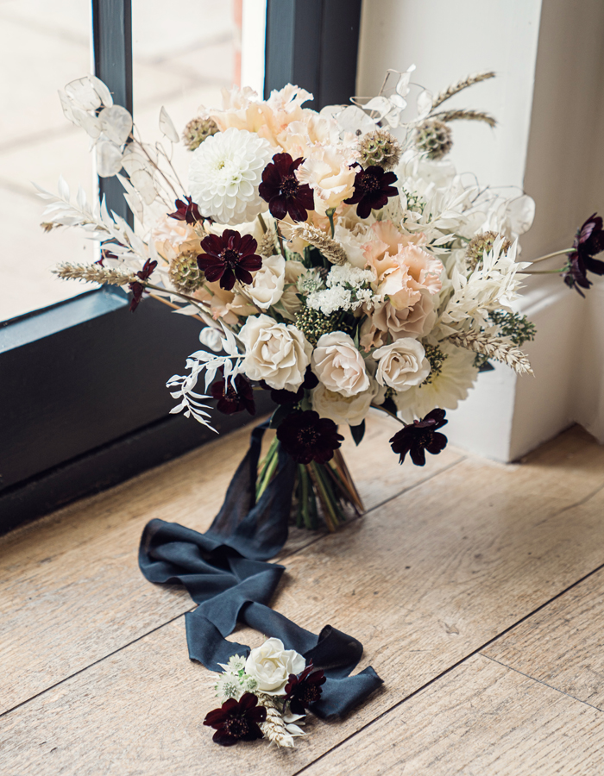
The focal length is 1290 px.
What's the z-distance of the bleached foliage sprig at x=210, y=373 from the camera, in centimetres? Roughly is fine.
The camera is 102cm from the bleached foliage sprig at x=210, y=373.
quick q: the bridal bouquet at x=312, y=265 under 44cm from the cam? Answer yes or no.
No
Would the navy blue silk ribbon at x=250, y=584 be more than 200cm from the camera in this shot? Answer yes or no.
No
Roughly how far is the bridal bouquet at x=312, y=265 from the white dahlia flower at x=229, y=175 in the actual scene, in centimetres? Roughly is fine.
approx 11cm
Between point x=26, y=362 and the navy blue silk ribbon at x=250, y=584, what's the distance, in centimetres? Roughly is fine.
Looks like 29cm.
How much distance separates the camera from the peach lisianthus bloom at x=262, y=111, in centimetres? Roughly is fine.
105cm.
